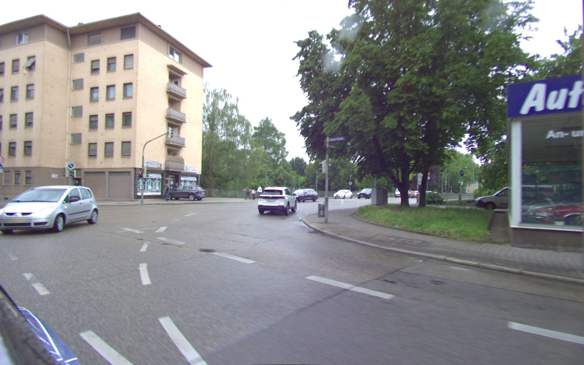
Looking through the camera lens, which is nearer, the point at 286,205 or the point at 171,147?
the point at 286,205

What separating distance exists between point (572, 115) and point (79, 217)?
15839 millimetres

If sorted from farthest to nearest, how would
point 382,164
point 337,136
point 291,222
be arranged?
point 382,164
point 337,136
point 291,222

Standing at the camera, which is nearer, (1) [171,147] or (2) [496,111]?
(2) [496,111]

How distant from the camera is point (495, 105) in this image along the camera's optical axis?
14614 millimetres

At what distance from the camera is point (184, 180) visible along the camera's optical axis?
37275 mm

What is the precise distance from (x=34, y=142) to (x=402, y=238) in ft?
119

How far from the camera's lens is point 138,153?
3004 cm

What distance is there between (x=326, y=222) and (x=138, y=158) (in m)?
23.1

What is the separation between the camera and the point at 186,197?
31888 millimetres

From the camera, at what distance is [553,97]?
790 cm

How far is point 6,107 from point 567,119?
4482 cm

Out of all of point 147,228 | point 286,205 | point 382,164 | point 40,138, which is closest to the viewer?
point 147,228

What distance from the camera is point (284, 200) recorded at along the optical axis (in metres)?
17.3

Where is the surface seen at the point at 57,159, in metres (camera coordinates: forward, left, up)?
(31.79, 24.10, 2.26)

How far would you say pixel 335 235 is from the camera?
35.3 ft

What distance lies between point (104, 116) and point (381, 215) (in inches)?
1185

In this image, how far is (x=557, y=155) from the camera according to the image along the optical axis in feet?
51.3

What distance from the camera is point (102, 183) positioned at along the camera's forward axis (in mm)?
31175

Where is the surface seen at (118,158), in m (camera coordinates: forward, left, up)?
(30.41, 16.97, 2.29)

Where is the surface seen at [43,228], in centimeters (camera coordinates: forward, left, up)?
(1007, 809, -153)

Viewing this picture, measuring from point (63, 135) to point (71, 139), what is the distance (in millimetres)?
736

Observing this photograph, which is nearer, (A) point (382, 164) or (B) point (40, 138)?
(A) point (382, 164)
